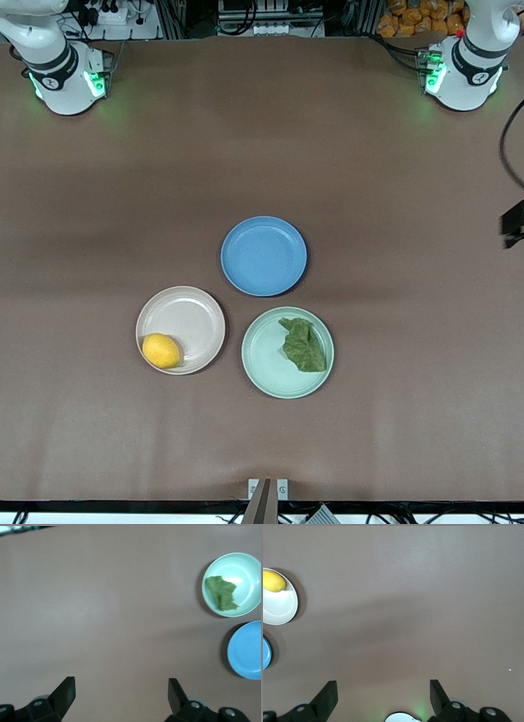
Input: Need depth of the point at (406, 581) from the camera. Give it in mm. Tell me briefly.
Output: About 534 mm from the camera.
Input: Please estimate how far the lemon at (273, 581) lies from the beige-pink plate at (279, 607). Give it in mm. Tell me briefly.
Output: Just about 116 mm.
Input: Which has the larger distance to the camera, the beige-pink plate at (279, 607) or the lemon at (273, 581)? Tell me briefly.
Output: The more distant is the beige-pink plate.
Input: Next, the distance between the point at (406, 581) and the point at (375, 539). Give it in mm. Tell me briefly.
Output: Just about 165 mm.
